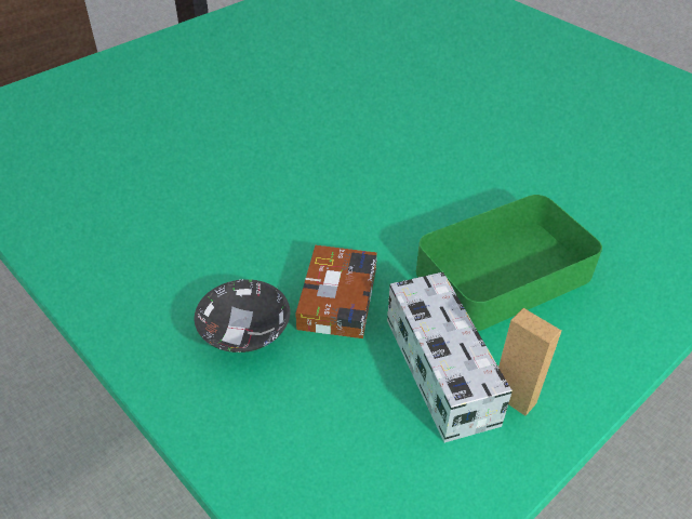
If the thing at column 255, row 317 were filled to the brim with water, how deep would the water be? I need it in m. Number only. 0.03
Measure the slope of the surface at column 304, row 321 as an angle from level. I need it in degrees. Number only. 90
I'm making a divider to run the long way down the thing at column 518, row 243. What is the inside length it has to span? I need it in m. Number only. 0.21
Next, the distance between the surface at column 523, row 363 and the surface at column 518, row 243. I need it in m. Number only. 0.28
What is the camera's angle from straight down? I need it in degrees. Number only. 46
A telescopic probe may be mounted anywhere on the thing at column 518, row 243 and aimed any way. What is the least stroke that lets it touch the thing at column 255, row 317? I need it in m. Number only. 0.18
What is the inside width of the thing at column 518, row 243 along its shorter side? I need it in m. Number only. 0.13
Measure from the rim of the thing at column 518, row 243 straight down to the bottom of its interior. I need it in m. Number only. 0.05
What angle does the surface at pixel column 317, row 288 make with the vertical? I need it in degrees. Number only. 90
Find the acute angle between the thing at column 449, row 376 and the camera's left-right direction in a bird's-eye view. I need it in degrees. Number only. 72
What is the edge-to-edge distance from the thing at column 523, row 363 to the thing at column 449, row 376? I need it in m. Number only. 0.01
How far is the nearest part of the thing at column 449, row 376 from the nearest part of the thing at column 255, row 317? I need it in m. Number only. 0.12
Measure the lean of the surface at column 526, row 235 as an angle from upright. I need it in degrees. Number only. 90
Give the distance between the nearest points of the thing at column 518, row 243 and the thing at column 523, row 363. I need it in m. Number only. 0.08
